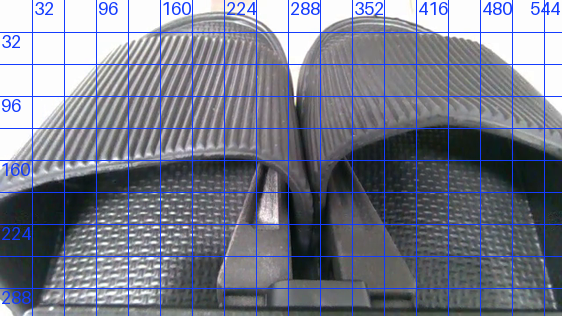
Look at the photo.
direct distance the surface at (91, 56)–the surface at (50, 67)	6.8 cm
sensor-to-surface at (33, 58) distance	32.2 cm
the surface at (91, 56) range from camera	31.0 cm
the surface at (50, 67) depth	33.3 cm
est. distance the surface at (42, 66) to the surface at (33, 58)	1.2 cm
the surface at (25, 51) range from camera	31.4 cm
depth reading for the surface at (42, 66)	33.3 cm
